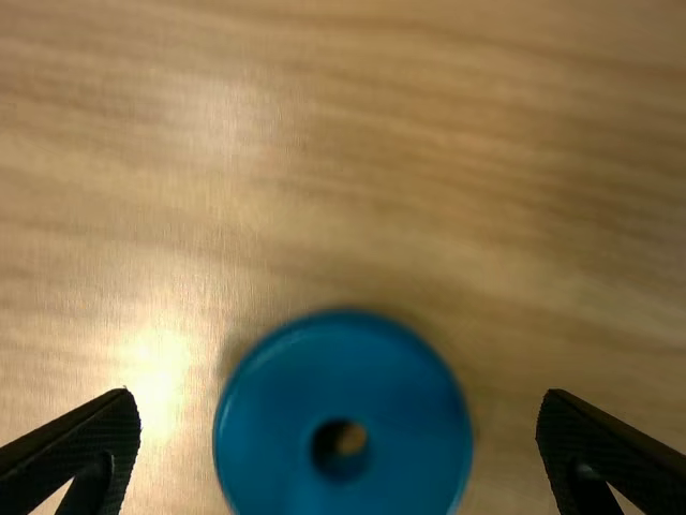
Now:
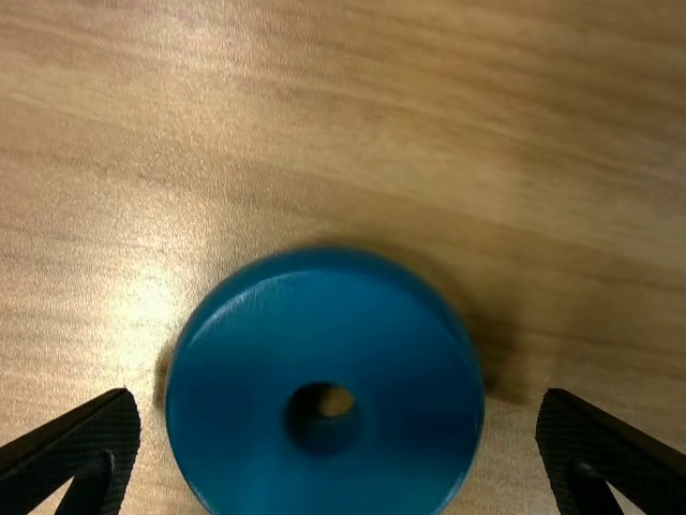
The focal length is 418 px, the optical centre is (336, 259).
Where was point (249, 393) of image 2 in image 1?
[283, 424]
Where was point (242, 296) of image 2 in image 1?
[284, 345]
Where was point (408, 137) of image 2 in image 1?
[417, 226]
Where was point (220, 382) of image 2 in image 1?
[261, 414]
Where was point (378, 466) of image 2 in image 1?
[386, 494]
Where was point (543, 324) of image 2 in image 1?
[528, 382]
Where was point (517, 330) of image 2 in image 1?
[506, 386]
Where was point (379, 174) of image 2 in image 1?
[394, 253]
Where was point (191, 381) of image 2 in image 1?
[238, 412]
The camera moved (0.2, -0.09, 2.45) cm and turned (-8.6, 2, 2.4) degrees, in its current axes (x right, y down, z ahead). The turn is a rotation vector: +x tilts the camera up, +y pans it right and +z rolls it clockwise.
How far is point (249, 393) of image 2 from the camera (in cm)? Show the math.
In image 1: (283, 424)
Lens distortion: small
With the camera's turn undone = (283, 424) rotated by (8.6, -2, -2.4) degrees = (276, 358)
Parallax in y = 358 - 393 = -35 px
Pixels from centre = 358 - 259 = 99 px
Depth = (focal length * move down - pixels from centre * move ahead) / parallax = (418 * (-0.09) - 99 * 2.45) / (-35) = (-37.62 - 242.55) / (-35) = -280.17 / (-35) = 8.0 cm
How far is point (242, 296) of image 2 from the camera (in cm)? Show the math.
In image 1: (284, 345)
Lens distortion: small
With the camera's turn undone = (284, 345) rotated by (8.6, -2, -2.4) degrees = (273, 284)
Parallax in x = 273 - 242 = 31 px
Pixels from centre = 273 - 336 = -63 px
Depth = (focal length * move right - pixels from centre * move ahead) / parallax = (418 * 0.2 - (-63) * 2.45) / 31 = (83.6 - (-154.35)) / 31 = 237.95 / 31 = 7.7 cm
